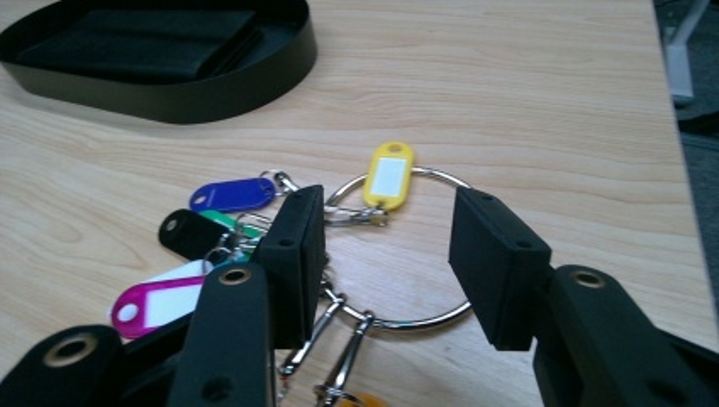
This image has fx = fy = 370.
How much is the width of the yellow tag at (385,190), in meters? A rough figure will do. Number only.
0.02
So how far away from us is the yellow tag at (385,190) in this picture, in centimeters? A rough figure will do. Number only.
18
